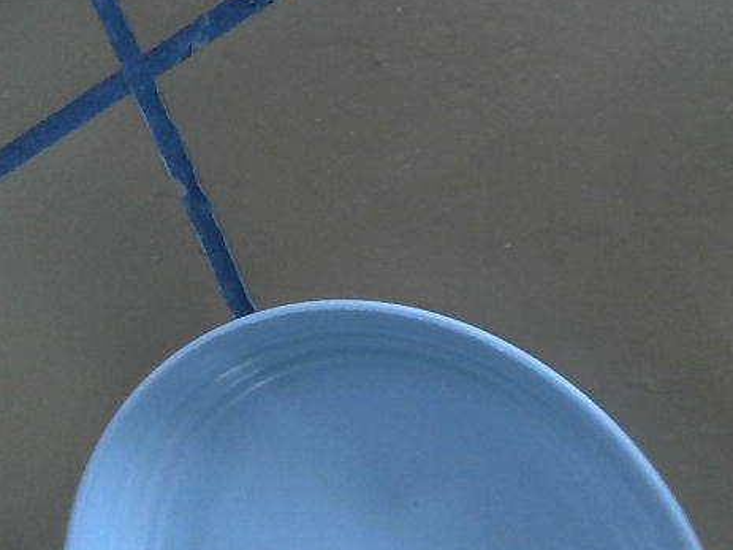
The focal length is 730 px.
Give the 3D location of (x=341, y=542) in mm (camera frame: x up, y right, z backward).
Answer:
(-82, -8, -229)

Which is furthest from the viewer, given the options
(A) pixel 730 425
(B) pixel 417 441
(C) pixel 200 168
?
(C) pixel 200 168

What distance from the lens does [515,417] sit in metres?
0.205

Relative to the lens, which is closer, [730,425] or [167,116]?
[730,425]

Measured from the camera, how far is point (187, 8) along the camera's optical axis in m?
0.240

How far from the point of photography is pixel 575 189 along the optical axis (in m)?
0.206

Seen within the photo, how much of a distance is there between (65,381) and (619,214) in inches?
7.63

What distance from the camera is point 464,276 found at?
21.6 cm

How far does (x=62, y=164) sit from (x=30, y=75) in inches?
1.38

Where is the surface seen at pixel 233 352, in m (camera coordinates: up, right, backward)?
(-0.023, -0.039, -0.217)

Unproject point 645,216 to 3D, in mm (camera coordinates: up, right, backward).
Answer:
(16, 77, -201)

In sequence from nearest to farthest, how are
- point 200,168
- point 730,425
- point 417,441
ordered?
point 730,425 < point 417,441 < point 200,168

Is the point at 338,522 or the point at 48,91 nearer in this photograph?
the point at 338,522

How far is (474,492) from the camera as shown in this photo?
0.701 ft

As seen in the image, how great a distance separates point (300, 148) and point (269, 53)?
33 mm

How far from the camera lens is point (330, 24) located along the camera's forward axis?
0.226 meters

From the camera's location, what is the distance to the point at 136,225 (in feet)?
0.822

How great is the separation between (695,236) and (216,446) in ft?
0.509

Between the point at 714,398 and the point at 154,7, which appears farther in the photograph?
the point at 154,7

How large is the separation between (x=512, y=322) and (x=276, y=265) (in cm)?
7.7

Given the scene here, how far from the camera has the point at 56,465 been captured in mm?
265

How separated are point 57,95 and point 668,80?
202 millimetres

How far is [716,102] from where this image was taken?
19.5 cm
